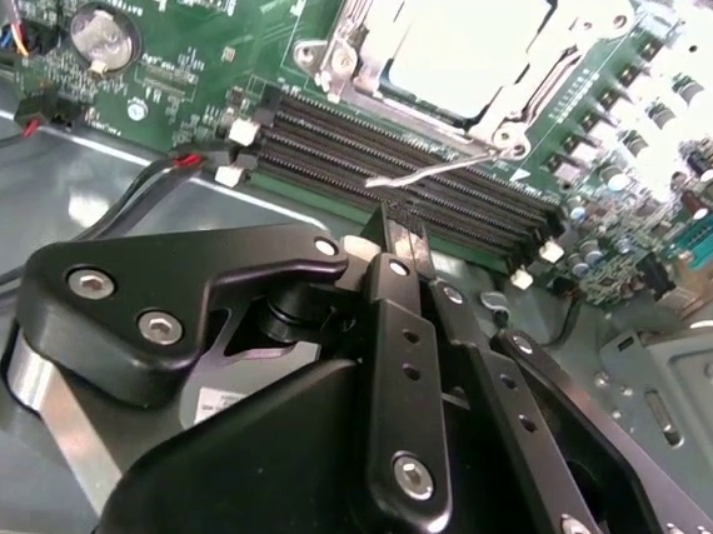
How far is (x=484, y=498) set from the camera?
7.5cm

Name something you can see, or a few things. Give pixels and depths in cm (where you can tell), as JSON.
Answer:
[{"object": "cpu cover", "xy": [507, 110], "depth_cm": 18.7}, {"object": "thin wire locking lever", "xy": [418, 175]}, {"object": "coin battery", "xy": [101, 34], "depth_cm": 16.5}]

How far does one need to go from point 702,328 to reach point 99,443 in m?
0.254

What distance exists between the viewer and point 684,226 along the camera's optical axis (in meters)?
0.237

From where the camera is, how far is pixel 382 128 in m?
0.197

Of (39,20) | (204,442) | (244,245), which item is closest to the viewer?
(204,442)

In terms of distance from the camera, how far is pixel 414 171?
0.210 metres

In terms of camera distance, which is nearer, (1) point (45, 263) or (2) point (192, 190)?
(1) point (45, 263)

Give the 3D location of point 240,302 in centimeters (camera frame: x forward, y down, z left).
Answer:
(9.8, 0.7, 2.3)

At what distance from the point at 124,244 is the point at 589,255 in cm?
21.8

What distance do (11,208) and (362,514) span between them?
162mm

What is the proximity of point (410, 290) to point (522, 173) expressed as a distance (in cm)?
12.2

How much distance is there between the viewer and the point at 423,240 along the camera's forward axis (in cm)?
15.0

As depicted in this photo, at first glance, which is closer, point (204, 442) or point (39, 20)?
point (204, 442)

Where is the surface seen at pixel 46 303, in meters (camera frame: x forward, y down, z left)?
(0.067, 0.005, 0.043)

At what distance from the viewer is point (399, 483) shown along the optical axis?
63 mm

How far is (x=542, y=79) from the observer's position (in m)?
0.179

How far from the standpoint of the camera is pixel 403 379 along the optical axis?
0.082 metres
